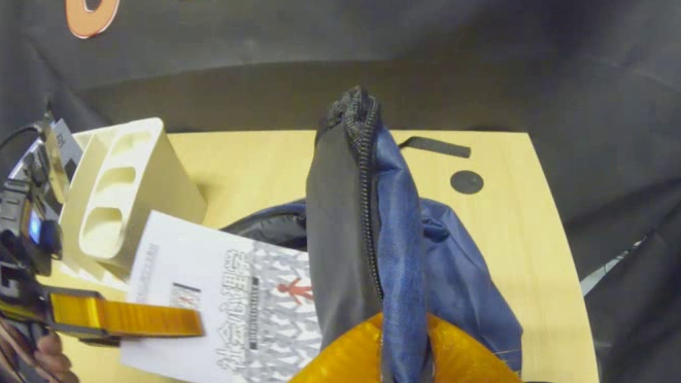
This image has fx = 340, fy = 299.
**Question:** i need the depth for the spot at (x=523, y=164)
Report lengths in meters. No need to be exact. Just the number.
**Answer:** 0.55

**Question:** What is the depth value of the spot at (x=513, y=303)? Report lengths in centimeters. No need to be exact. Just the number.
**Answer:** 38

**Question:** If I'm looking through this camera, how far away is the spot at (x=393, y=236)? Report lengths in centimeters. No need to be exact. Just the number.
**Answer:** 12

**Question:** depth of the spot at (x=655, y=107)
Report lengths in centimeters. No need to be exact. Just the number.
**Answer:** 41

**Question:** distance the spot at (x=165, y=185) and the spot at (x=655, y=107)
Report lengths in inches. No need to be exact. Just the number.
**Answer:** 34

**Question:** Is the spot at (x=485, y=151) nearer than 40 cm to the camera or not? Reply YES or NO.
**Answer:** NO

